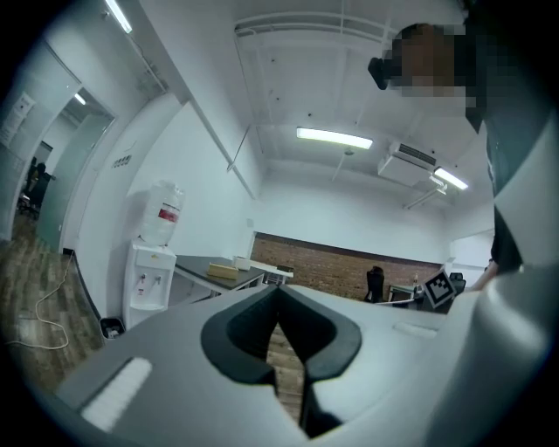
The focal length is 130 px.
1. What's the distance to the point @ 222,271 from the camera position (m)? Return JSON.
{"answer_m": 0.93}
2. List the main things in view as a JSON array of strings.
["gripper jaws", "water dispenser", "water bottle", "person", "ceiling lights", "air conditioning unit", "desk", "office chair", "black-and-white square marker", "glass door", "white cable"]
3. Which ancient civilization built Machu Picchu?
Machu Picchu was built by the Inca in the 15th century.
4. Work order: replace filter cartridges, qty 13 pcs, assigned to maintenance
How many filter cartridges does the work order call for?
13 pcs
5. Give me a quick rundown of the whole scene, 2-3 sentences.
It's a wide fisheye view of an office-like room with white walls, a brick-patterned section at the back and wood-look flooring. Dark gripper jaws sit in the foreground over a pale surface, with a water dispenser to the left and a person with a blurred face at the right. Strip lights and an air conditioning unit are up on the ceiling.
